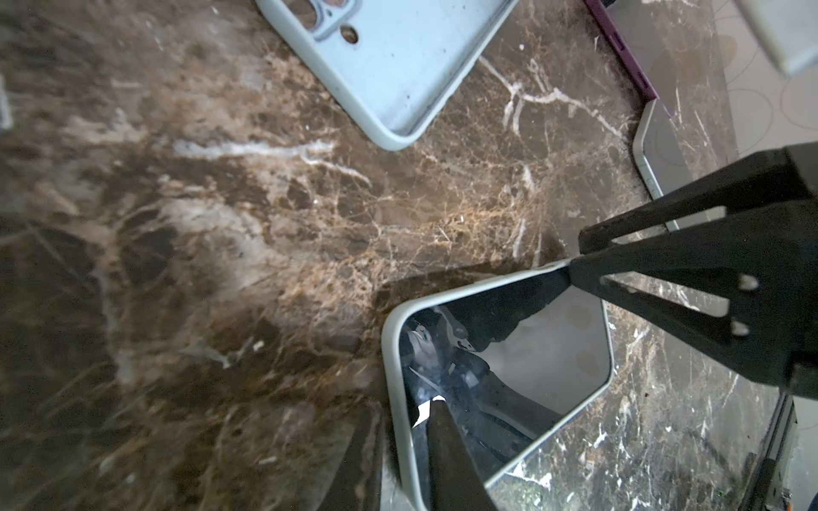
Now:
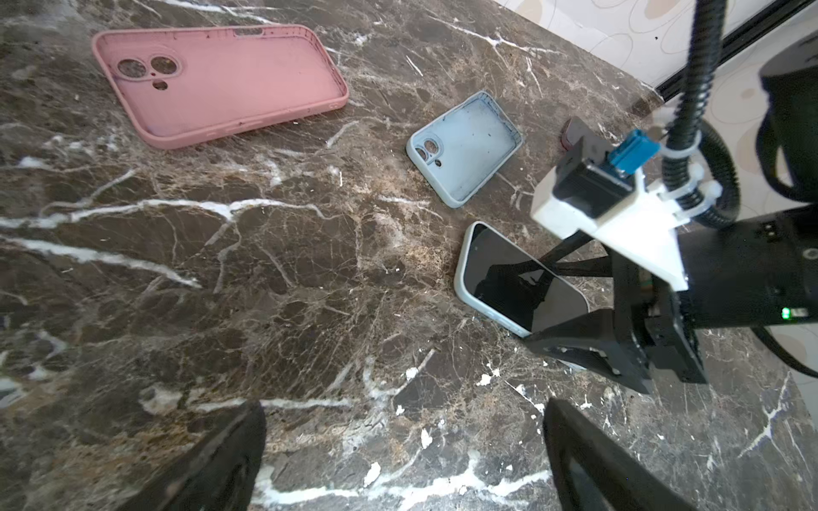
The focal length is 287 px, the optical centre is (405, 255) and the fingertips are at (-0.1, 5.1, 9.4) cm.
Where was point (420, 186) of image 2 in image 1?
[310, 103]
